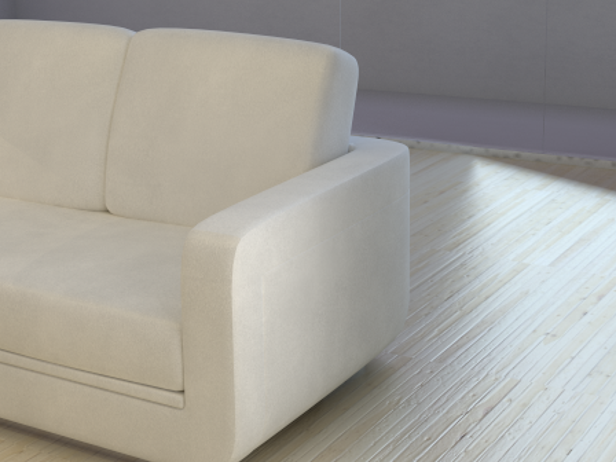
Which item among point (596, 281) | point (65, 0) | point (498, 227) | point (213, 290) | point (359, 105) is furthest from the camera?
point (65, 0)

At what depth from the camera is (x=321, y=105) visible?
9.64 feet

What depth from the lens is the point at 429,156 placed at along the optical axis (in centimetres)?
549

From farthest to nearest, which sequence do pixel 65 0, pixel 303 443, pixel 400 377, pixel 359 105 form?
pixel 65 0 > pixel 359 105 > pixel 400 377 > pixel 303 443

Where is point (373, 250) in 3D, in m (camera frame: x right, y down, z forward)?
(0.15, 0.05, 2.93)

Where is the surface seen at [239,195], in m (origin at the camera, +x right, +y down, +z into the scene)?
(-0.17, -0.09, 3.01)

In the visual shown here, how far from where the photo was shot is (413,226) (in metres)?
4.43

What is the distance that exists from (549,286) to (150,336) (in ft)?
5.40

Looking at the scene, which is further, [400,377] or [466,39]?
[466,39]

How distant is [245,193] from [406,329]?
72 centimetres

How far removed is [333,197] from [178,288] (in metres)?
0.40

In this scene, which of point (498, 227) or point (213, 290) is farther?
point (498, 227)

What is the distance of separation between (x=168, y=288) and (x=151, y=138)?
1.99 ft

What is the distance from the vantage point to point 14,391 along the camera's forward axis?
9.13 ft

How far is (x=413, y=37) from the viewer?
5.54m

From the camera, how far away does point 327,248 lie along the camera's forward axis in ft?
8.94

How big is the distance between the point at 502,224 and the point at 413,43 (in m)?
1.40

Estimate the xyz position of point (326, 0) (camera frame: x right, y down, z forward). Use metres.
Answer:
(0.11, -1.32, 6.94)

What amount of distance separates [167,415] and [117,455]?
0.22 meters

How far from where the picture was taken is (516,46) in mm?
5305

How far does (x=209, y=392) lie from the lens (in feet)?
8.18

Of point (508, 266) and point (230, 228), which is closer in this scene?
point (230, 228)

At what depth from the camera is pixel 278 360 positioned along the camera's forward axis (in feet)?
8.52
